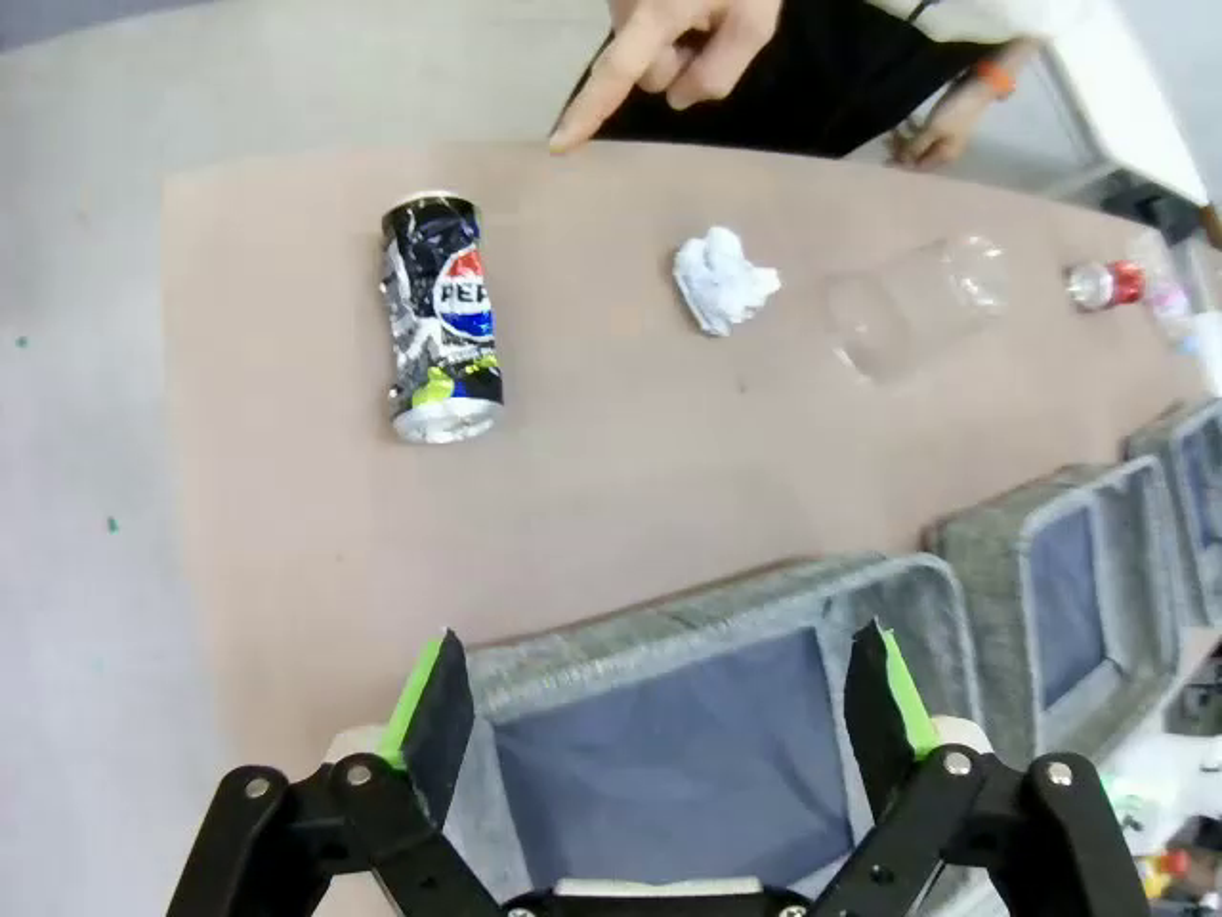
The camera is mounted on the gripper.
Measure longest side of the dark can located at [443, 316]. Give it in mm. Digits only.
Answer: 123
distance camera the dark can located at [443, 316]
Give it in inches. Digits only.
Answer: 12.1
